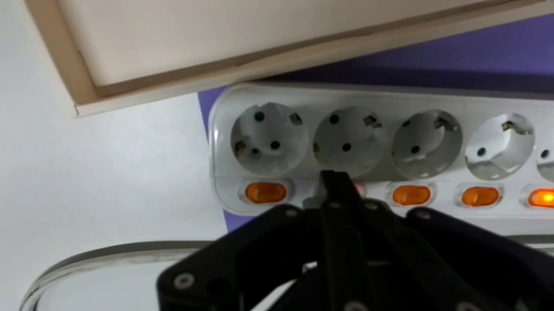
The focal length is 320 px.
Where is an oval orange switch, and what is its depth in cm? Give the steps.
Position in the image: (264, 192)
Opposite edges: (245, 193), (286, 193)
Apparent span = 286 − 245 = 41 px
Real span ≈ 2.2 cm
Depth = focal length × real span / apparent span = 320 × 2.2 / 41 = 17.2 cm
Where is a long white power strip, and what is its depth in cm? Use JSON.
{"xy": [449, 141], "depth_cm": 17.9}
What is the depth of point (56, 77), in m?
0.158
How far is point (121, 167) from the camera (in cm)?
20.2
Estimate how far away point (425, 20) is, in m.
0.181
